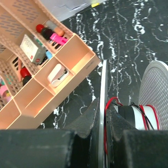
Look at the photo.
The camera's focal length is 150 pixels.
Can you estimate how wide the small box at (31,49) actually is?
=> 59 millimetres
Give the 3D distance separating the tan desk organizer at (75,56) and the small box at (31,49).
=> 175 millimetres
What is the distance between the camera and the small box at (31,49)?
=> 514 millimetres
